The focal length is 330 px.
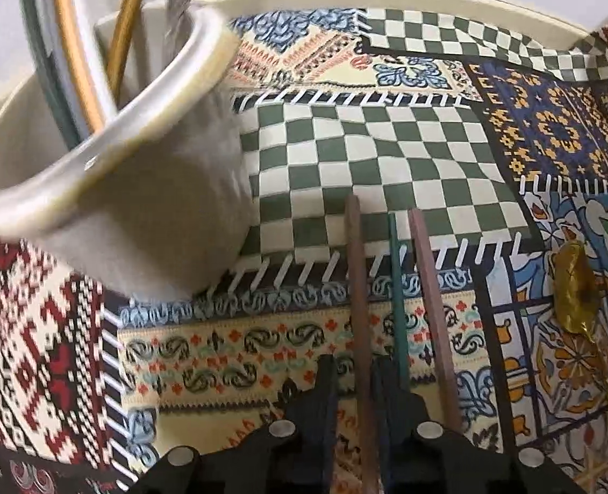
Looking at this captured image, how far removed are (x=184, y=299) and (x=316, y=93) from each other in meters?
0.14

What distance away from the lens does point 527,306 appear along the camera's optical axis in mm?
126

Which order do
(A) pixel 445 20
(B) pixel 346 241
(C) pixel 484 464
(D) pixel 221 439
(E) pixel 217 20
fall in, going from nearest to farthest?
(C) pixel 484 464, (E) pixel 217 20, (D) pixel 221 439, (B) pixel 346 241, (A) pixel 445 20

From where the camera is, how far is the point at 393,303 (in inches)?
5.17

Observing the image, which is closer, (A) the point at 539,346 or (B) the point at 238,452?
(B) the point at 238,452

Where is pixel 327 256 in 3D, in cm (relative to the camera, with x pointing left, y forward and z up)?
(-1.0, 14.1, -0.4)

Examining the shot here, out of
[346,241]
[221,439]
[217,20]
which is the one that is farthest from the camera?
[346,241]

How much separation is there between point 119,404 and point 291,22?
248 mm

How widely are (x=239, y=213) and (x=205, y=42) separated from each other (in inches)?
2.91

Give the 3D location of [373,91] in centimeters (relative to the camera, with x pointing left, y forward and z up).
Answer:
(-4.0, 18.5, 9.7)

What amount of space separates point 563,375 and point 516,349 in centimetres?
3.2

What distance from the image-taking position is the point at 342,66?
0.20 m

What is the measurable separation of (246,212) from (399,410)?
100 millimetres

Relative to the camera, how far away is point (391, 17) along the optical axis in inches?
7.93

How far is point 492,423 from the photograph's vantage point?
0.353ft

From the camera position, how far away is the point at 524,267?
133 millimetres

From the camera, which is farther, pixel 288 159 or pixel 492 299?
pixel 288 159

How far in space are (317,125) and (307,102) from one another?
0.02m

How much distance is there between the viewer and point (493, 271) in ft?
0.44

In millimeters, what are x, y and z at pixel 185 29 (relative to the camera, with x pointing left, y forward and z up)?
(40, 83, 69)

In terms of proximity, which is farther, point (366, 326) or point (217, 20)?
point (366, 326)

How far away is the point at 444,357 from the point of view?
0.390ft

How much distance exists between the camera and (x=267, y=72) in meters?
0.20
